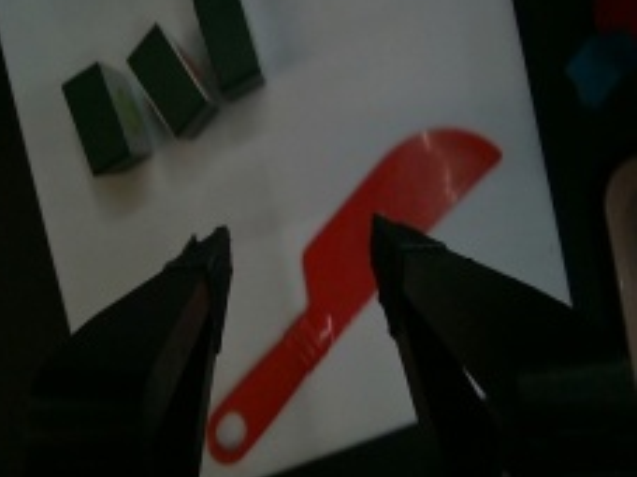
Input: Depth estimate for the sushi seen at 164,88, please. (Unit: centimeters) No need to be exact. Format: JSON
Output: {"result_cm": 20}
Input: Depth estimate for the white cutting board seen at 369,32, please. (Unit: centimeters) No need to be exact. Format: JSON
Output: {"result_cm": 23}
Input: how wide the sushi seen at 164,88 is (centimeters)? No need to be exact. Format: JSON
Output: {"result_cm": 2}
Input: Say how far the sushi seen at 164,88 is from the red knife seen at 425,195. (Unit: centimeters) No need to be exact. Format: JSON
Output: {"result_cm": 14}
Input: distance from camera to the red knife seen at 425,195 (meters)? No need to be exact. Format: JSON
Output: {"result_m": 0.24}
